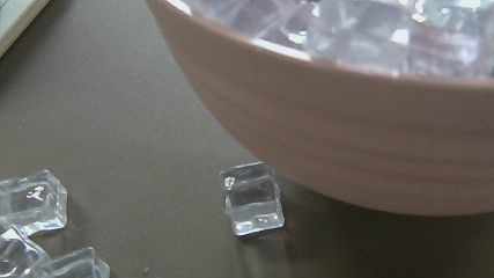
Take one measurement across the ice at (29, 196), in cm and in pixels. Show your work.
Real span ≈ 2.4 cm
Opposite edges: (25, 177), (36, 230)
Span in the image = √((36 - 25)² + (230 - 177)²) = 54 px
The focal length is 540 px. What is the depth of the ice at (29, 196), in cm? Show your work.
Distance from the camera = focal length · real span / span in the image = 540 · 2.4 / 54 = 24.0 cm
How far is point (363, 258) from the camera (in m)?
0.208
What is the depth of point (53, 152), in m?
0.262
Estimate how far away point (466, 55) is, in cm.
12.7
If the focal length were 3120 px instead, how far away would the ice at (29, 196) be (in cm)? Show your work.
Distance from the camera = focal length · real span / span in the image = 3120 · 2.4 / 54 = 138.7 cm
